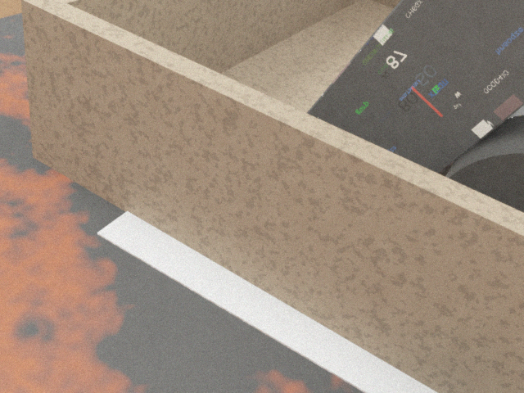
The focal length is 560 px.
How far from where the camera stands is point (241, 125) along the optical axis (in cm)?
19.0

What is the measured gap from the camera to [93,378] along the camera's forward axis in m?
0.181

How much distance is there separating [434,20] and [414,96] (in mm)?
30

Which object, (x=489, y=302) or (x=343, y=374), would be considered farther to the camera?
(x=343, y=374)

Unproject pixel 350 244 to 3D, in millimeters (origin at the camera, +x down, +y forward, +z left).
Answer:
(16, 190, -30)

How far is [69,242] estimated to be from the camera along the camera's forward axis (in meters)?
0.225

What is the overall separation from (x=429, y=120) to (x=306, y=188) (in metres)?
0.068

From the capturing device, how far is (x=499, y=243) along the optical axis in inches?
6.37

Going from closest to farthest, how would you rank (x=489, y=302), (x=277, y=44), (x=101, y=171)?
(x=489, y=302) < (x=101, y=171) < (x=277, y=44)

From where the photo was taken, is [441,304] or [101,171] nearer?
[441,304]

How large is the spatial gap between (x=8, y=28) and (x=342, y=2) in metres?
0.278

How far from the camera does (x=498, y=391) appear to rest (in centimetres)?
18.7

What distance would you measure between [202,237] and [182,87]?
0.063 meters

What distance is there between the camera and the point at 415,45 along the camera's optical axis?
0.213 metres

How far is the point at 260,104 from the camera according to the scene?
0.188m

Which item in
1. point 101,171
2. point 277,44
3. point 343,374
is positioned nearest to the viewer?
point 343,374

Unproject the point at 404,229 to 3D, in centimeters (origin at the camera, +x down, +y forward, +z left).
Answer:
(1.0, 17.6, -4.5)

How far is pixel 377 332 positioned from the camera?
202mm

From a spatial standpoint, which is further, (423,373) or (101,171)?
(101,171)

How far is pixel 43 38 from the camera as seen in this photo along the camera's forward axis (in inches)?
8.69

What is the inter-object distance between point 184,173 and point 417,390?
0.382ft

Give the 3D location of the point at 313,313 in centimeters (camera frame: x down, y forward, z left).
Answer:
(4.5, 21.4, -2.0)
